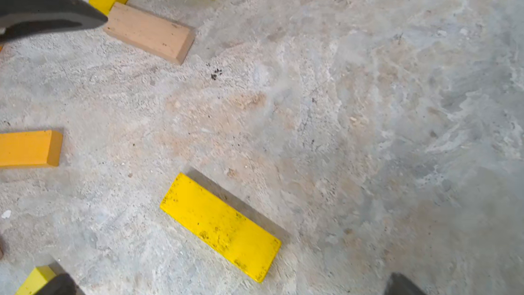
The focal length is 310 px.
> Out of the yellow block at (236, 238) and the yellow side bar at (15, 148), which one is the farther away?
the yellow side bar
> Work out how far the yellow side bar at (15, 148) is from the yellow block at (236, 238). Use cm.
21.6 cm
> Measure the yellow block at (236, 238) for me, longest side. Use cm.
9.0 cm
